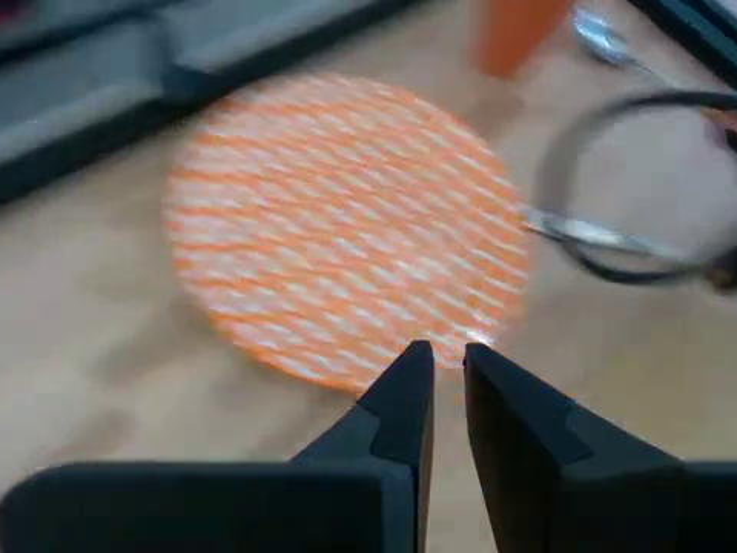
Question: How far off is the spot at pixel (613, 129) from whoever took this picture, in cm?
Answer: Looking through the camera, the spot at pixel (613, 129) is about 40.6 cm away.

Question: Please tell me whether the spot at pixel (83, 162) or the spot at pixel (97, 449) is farther from the camera.
Answer: From the camera's viewpoint, the farther of the spot at pixel (83, 162) and the spot at pixel (97, 449) is the spot at pixel (83, 162).

Question: Given 2 cm, is the spot at pixel (716, 484) nearer the camera than that? Answer yes or no.
Answer: no

